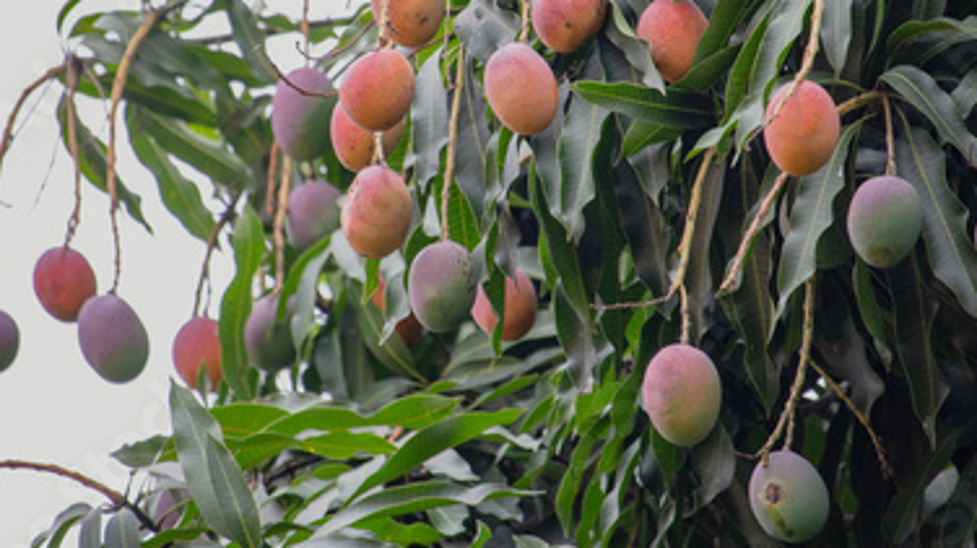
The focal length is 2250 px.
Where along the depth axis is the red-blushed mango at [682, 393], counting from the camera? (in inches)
Approximately 86.3 inches
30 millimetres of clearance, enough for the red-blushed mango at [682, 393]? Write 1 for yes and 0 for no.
0
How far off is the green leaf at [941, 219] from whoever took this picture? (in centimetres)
Approximately 220.7 centimetres
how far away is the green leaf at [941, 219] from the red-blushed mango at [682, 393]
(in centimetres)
Approximately 30.7 centimetres
